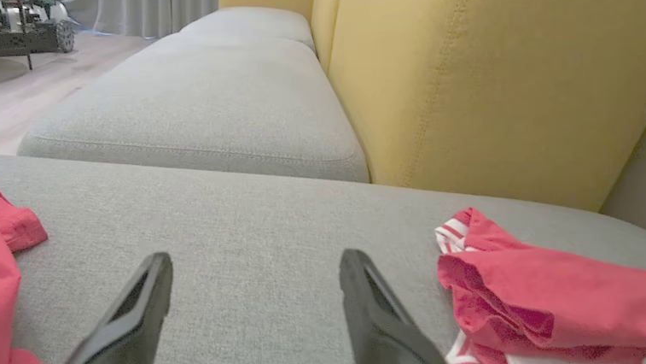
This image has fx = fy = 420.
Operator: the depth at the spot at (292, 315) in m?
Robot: 0.260 metres
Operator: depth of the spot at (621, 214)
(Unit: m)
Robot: 0.644 metres
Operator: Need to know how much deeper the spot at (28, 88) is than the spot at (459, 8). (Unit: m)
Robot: 1.337 metres
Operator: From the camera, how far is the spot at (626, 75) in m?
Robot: 0.574 metres
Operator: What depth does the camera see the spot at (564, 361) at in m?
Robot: 0.242 metres
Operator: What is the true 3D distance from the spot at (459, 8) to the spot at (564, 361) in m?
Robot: 0.433 metres
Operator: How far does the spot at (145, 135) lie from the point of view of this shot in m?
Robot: 0.620 metres
